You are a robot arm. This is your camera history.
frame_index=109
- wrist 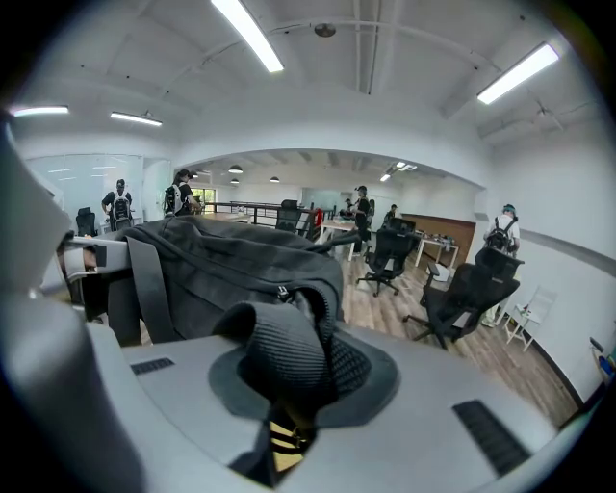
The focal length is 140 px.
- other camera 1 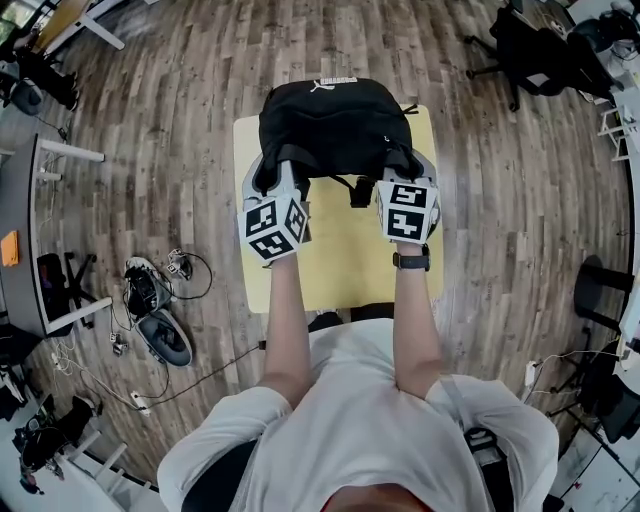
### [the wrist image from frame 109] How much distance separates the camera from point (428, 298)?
roughly 1.08 m

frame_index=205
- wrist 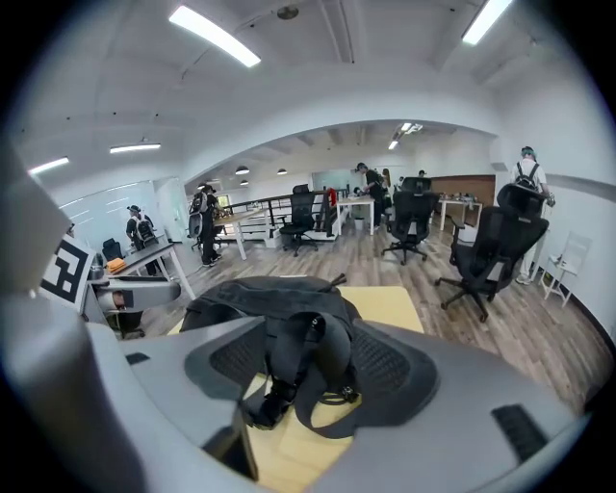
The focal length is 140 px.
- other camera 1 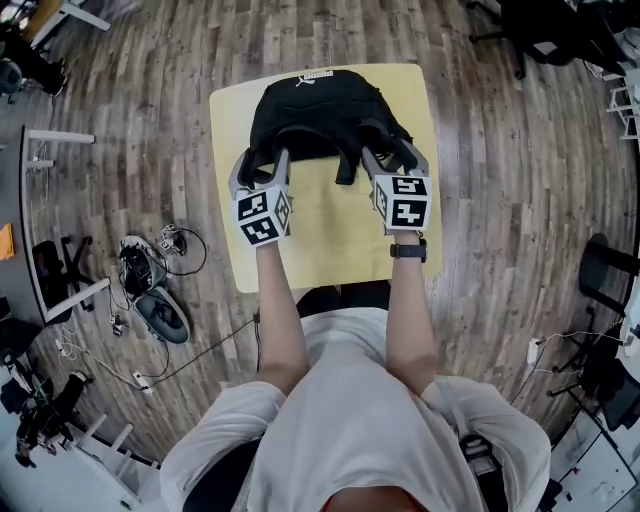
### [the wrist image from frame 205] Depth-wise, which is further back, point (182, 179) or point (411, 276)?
point (182, 179)

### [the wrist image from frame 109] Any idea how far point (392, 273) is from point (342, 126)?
roughly 2.65 m

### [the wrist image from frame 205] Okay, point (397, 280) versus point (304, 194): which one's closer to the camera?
point (397, 280)

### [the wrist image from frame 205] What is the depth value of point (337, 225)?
roughly 3.30 m

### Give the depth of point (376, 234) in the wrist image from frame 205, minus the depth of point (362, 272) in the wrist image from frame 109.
0.40 m

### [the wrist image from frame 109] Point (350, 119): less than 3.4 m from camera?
yep

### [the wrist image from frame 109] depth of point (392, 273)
roughly 1.74 m

